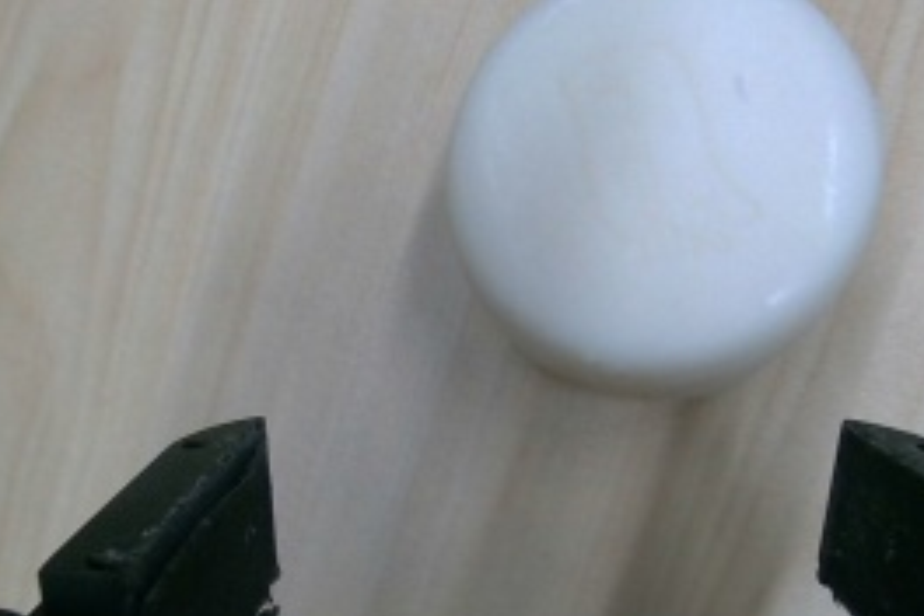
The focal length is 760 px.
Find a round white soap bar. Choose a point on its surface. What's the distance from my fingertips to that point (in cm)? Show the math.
Where the fingertips would meet: at (548, 467), depth ≈ 11.4 cm
Round white soap bar: at (666, 162), depth ≈ 10.9 cm
Ahead = object depth − fingertip depth = 10.9 − 11.4 = -0.5 cm
Right of the fingertips ≈ 1.7 cm
Down from the fingertips ≈ -4.4 cm
Distance = √(ahead² + right² + down²) = √((-0.5)² + 1.7² + (-4.4)²) = 4.7 cm
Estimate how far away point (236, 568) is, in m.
0.083
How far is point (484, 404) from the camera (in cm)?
15.1
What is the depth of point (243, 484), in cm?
8.4
